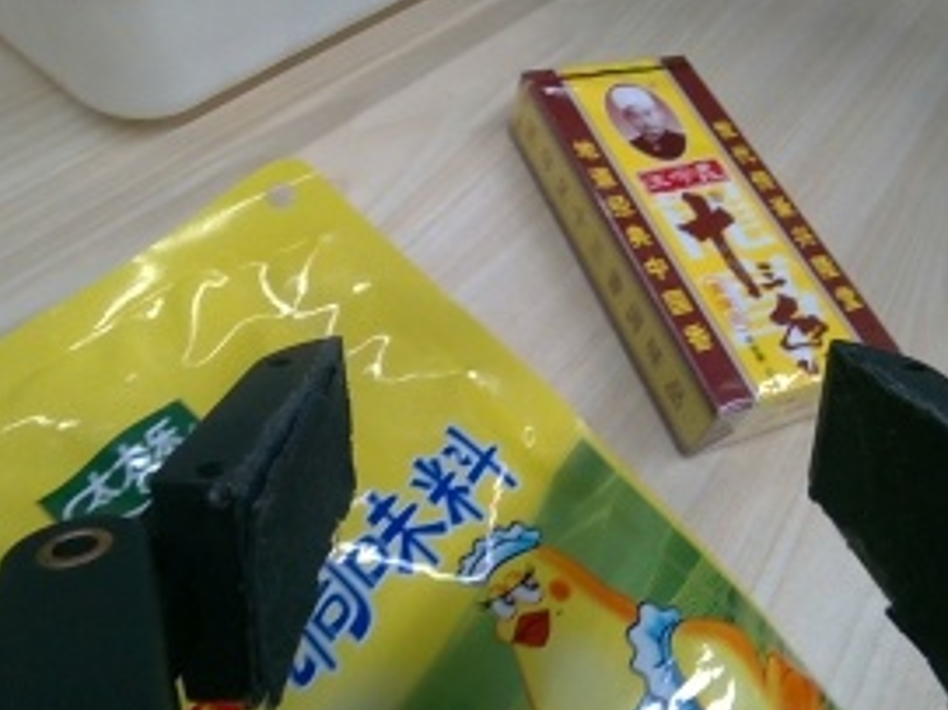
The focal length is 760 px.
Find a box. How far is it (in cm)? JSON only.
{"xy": [732, 299], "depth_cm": 19.1}
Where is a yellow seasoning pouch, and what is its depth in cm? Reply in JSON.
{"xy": [536, 631], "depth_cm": 13.9}
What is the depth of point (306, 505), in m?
0.08
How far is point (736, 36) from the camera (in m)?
0.30
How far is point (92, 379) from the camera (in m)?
0.16
